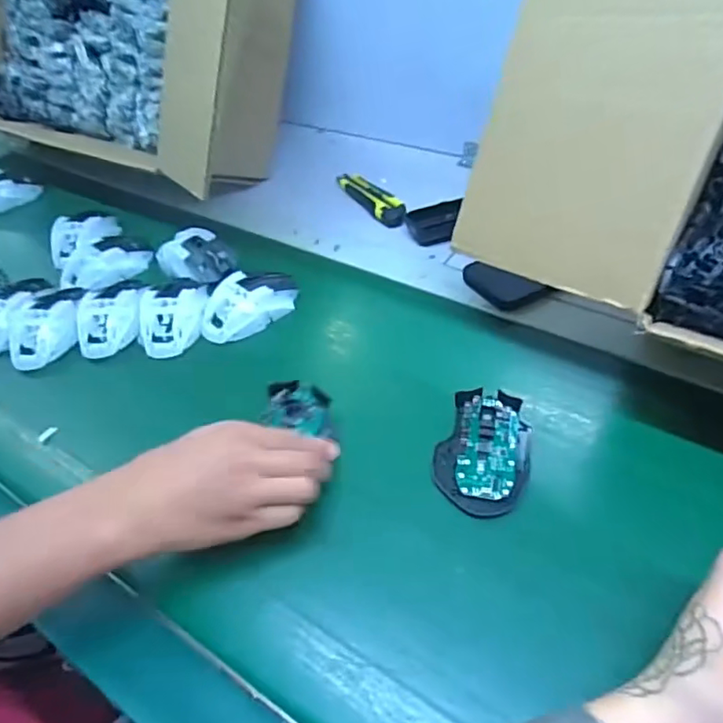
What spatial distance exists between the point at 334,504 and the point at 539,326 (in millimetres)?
273

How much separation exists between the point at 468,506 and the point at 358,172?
548 millimetres

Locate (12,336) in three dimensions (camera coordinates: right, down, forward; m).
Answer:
(-0.363, -0.026, 0.581)

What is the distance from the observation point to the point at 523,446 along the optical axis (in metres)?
0.462

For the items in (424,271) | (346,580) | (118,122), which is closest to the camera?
(346,580)

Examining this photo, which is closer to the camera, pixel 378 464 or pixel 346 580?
pixel 346 580

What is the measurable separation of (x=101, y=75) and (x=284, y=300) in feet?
1.611

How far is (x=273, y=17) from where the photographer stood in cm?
71.5

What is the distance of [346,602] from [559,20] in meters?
0.463

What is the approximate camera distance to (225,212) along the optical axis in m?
0.753

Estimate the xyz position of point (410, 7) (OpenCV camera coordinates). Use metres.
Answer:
(0.072, -0.520, 0.821)

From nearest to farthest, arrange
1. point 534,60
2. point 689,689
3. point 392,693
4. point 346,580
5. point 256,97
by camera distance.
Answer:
point 689,689
point 392,693
point 346,580
point 534,60
point 256,97

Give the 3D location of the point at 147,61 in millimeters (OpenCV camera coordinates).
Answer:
(-286, -401, 747)

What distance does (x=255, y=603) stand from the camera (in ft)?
1.303

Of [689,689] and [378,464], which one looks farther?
[378,464]

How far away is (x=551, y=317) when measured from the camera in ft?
1.826

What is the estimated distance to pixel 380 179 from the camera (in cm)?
78.7

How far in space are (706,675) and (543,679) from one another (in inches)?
4.35

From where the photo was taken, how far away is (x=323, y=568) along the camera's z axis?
415mm

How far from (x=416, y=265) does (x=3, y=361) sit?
0.462 metres

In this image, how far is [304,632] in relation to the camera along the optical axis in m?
0.380

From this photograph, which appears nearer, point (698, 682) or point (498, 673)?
point (698, 682)

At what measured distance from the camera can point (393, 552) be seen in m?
0.415
